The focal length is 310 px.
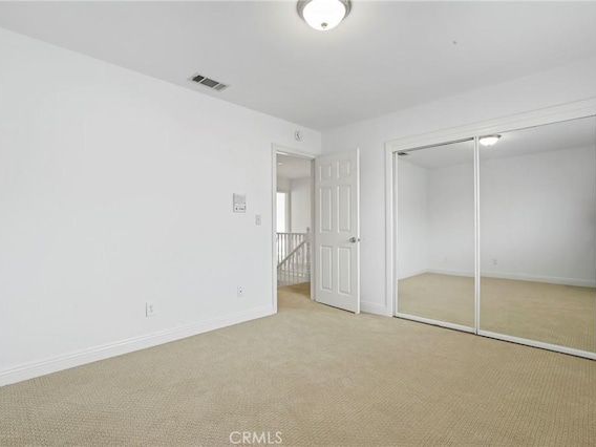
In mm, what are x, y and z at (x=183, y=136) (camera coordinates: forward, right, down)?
(3197, -1174, -883)

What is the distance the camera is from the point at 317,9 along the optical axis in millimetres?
1936

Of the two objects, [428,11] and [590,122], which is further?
[590,122]

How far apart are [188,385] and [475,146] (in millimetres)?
3502

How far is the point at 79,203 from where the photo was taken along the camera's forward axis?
253cm

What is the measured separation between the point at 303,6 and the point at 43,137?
7.01 feet

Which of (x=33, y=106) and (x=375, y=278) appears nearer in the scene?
(x=33, y=106)

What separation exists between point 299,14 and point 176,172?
73.1 inches

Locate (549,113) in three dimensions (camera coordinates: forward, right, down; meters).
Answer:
(2.85, 2.27, -0.99)

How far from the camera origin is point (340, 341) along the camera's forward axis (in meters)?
3.07

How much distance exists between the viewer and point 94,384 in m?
2.22

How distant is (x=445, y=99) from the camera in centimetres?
348

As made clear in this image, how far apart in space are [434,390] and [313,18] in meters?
2.59

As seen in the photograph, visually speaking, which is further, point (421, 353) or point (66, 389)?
point (421, 353)

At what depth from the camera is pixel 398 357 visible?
2.69 metres

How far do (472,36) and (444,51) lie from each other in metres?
0.24

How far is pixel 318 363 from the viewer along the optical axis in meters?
2.58

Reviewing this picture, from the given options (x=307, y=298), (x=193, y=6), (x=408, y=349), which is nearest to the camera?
(x=193, y=6)

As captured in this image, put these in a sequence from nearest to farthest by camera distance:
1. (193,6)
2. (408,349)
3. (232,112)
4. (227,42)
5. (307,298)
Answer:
(193,6)
(227,42)
(408,349)
(232,112)
(307,298)

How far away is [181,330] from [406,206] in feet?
9.81

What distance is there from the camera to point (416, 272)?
3.99 metres

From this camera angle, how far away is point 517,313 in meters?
3.31

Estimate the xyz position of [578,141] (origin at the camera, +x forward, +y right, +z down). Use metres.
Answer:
(2.81, 2.50, -0.73)
